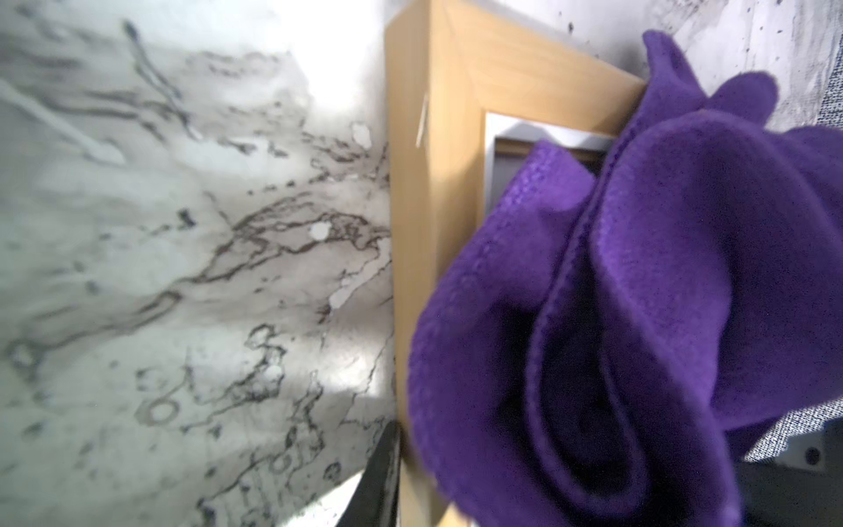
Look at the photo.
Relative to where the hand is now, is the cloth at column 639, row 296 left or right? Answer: Right, no doubt.
